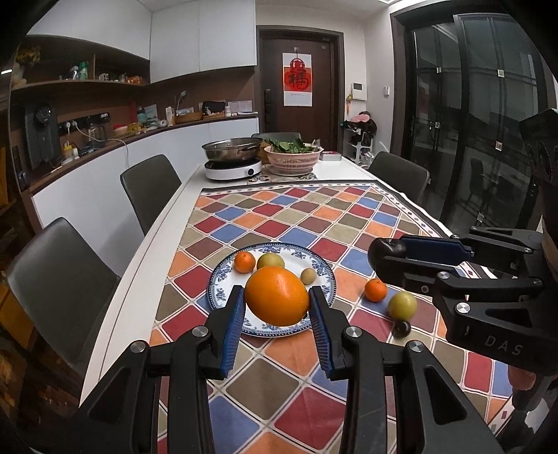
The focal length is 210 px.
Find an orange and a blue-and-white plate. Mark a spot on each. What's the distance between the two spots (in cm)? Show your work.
Orange: at (276, 295), depth ≈ 10.7 cm
Blue-and-white plate: at (297, 257), depth ≈ 41.6 cm
Offset in the image plane ≈ 4.2 cm
Depth offset = 41.6 - 10.7 = 30.9 cm
Straight-line distance = √(offset in the image plane² + depth offset²) = √(4.2² + 30.9²) = 31.2 cm
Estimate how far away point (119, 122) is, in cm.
135.4
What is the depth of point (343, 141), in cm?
219.7
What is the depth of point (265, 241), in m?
0.480
